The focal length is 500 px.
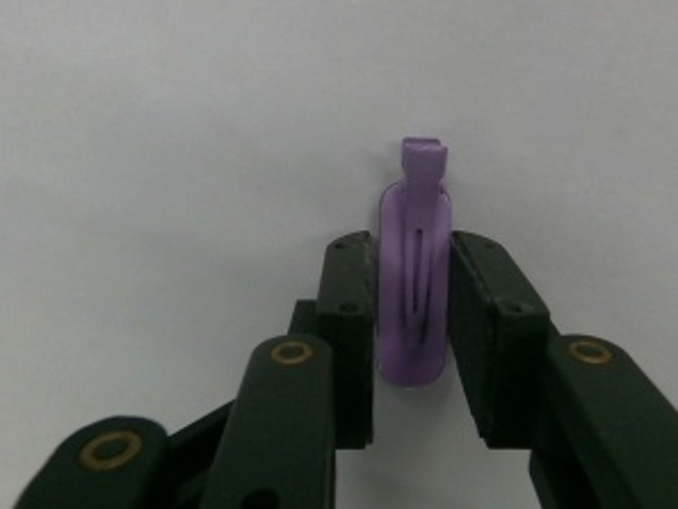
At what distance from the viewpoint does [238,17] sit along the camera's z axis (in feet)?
0.340

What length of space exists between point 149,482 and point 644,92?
11.3 centimetres

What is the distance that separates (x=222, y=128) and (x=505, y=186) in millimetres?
62

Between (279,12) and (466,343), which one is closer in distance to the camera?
(466,343)

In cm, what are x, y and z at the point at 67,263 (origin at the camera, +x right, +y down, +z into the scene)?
(-6.0, 0.2, 11.4)

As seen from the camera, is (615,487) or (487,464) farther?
(487,464)

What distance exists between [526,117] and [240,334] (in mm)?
79

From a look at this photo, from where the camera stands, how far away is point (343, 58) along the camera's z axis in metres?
0.103

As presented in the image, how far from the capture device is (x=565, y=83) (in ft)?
0.331

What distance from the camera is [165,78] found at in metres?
0.106

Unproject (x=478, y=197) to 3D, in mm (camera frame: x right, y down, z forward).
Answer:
(30, -12, 106)

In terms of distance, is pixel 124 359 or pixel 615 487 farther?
pixel 124 359

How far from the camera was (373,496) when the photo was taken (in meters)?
0.118

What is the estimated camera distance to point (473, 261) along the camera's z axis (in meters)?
0.082

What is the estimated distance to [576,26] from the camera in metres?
0.099

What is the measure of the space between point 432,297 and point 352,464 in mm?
51

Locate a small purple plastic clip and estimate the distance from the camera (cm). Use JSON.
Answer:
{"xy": [414, 284], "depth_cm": 9.0}

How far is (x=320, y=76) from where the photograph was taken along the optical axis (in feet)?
0.342
